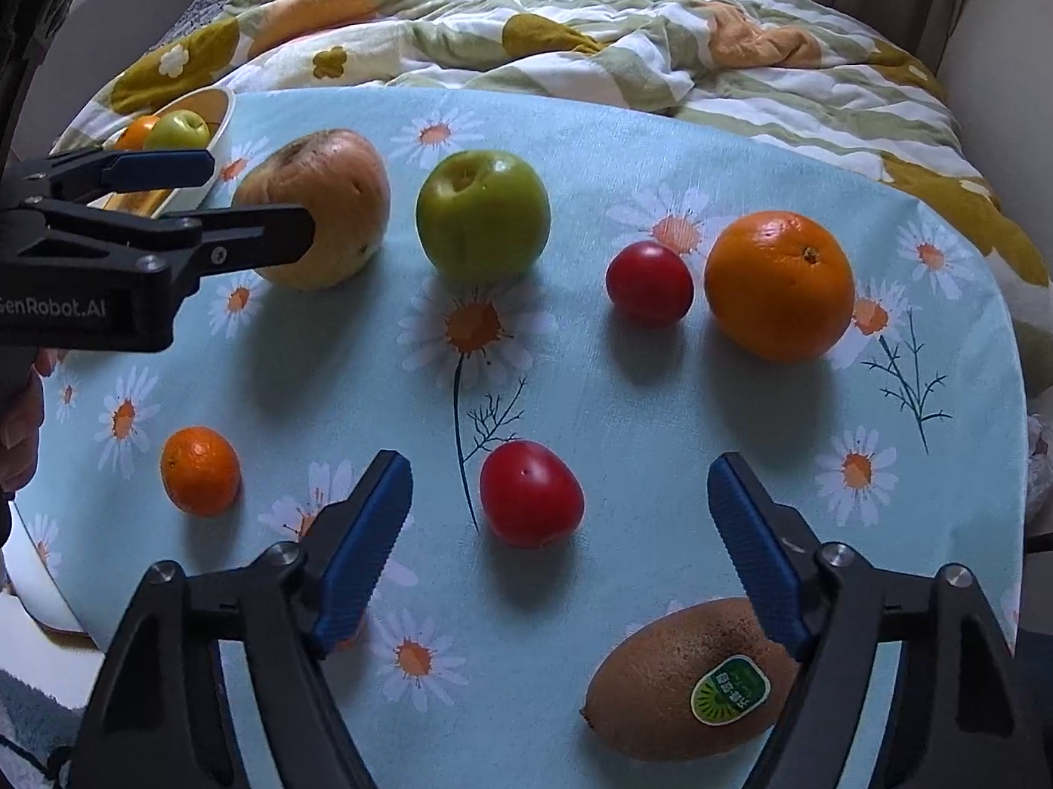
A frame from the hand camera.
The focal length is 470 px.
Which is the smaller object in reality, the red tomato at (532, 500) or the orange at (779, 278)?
red tomato
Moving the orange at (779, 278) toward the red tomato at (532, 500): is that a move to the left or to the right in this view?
left
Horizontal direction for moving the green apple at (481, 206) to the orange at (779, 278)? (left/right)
right
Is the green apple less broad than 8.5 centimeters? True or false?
true
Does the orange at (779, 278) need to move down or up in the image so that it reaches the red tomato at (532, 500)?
down
